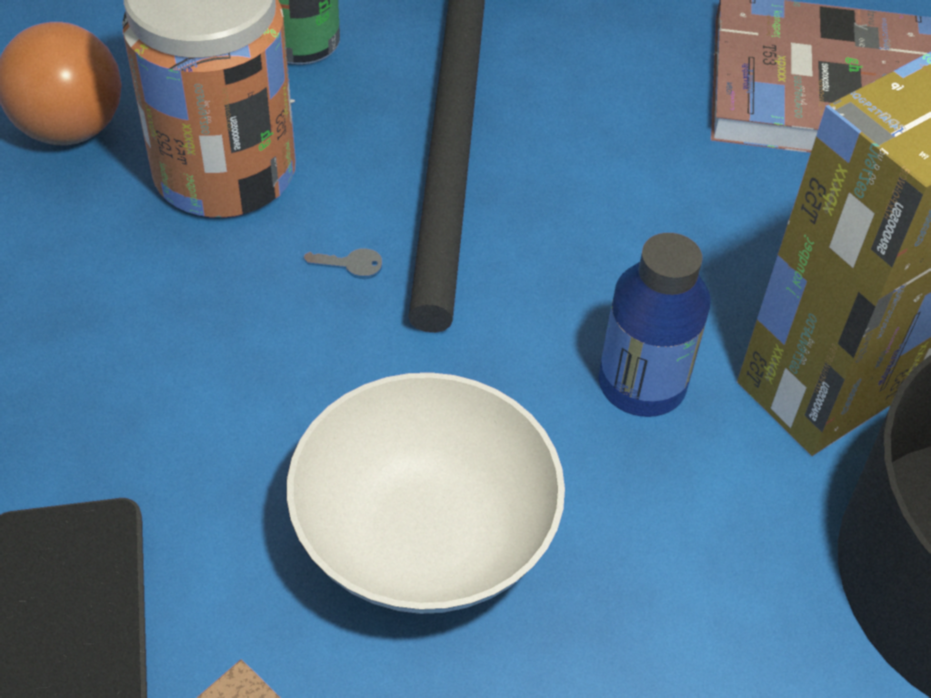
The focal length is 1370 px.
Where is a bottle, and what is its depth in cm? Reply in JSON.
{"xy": [655, 328], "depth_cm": 69.0}
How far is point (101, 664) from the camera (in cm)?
63.9
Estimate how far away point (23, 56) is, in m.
0.81
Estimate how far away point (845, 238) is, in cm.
63.2
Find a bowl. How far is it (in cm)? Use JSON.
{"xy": [425, 492], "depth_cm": 70.9}
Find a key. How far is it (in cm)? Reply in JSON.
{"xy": [351, 263], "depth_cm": 80.4}
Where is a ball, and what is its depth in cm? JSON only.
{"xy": [58, 83], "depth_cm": 80.6}
